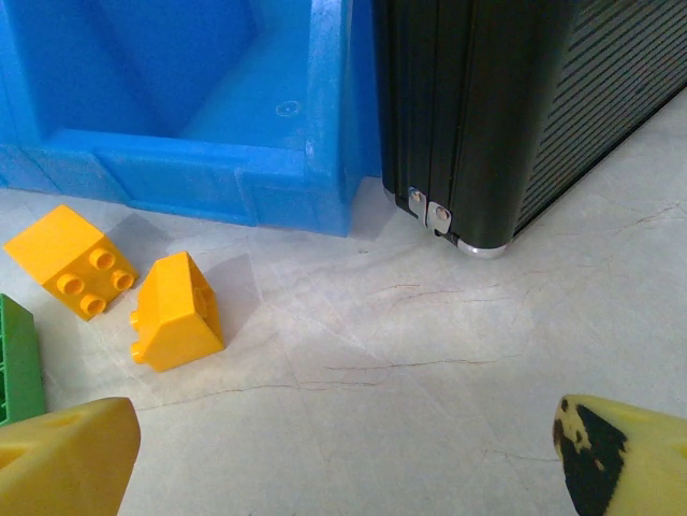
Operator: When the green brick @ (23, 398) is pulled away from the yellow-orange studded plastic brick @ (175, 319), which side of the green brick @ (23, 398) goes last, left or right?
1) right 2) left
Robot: 1
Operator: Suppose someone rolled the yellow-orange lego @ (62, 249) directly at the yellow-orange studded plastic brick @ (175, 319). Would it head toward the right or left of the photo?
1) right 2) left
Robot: 1
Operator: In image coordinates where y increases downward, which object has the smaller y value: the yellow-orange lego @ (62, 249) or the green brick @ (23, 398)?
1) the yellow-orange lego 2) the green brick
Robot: 1
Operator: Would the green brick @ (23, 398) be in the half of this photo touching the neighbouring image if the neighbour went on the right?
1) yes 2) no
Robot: 2
